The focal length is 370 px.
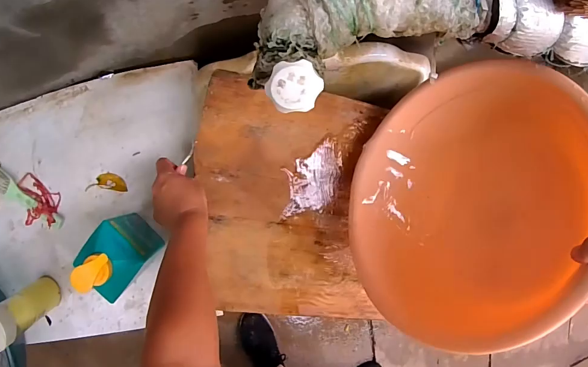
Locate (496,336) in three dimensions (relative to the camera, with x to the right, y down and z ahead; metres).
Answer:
(0.191, 0.143, 0.290)

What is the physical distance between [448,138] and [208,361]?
430mm

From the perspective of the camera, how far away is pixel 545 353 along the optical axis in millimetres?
1221

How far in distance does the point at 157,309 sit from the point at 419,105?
1.411 feet

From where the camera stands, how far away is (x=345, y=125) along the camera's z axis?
0.565 m

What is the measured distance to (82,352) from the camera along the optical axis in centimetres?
92.9

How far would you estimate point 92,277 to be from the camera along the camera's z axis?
33.4cm

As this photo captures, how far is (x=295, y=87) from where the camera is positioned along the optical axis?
0.284m

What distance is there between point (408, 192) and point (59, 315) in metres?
0.660

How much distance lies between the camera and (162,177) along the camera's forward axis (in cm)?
48.1

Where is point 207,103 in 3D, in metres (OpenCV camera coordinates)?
(-0.129, -0.120, 0.527)

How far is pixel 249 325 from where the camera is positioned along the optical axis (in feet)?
3.286

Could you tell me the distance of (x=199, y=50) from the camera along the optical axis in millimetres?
600

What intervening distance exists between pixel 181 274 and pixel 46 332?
18.72 inches

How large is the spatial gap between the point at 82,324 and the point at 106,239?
0.292 m

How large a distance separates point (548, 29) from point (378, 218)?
1.130 ft

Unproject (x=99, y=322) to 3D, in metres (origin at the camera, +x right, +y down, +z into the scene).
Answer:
(-0.371, 0.230, 0.580)

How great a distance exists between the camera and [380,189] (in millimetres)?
537
